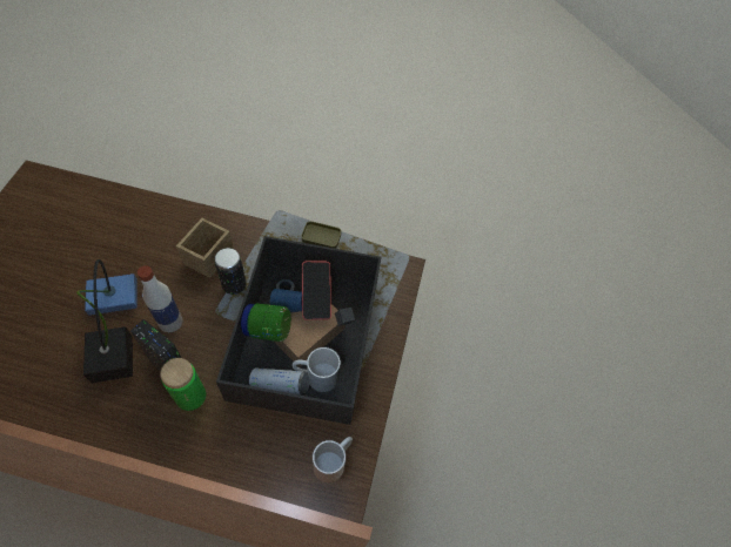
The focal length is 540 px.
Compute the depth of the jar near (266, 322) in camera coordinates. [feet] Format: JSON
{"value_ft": 3.9}
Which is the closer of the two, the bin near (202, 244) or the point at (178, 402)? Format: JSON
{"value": "point at (178, 402)"}
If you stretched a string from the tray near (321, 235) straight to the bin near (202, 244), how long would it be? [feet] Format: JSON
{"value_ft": 1.1}
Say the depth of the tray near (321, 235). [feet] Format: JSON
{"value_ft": 5.0}
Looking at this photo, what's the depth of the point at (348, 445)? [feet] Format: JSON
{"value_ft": 3.8}
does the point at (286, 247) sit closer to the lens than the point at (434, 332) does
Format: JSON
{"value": true}
